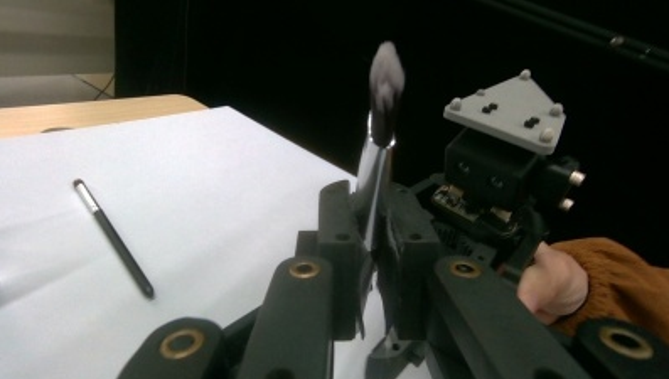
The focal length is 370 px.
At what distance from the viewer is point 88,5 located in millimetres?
1400

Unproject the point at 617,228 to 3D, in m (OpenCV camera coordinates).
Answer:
(0.677, 0.093, 0.877)

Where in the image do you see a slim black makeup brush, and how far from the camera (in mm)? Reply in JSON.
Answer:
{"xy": [381, 145], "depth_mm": 81}

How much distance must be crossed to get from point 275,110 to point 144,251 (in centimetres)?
97.5

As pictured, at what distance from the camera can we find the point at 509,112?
196 mm

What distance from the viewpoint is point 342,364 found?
0.27m

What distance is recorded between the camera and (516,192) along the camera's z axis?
0.19 meters

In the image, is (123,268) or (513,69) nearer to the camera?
(123,268)

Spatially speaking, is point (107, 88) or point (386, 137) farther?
point (107, 88)

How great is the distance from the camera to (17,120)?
413 millimetres

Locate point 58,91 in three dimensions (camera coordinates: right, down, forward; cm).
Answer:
(-126.2, -44.7, 163.6)

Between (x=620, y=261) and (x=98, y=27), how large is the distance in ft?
6.04

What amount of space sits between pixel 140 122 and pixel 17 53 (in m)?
1.26

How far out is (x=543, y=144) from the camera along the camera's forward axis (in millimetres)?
178

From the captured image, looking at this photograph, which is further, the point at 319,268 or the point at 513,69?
the point at 513,69

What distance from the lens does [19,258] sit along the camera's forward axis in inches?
9.67

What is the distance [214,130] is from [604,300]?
1.561 ft

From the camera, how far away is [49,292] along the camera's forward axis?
23.4 centimetres
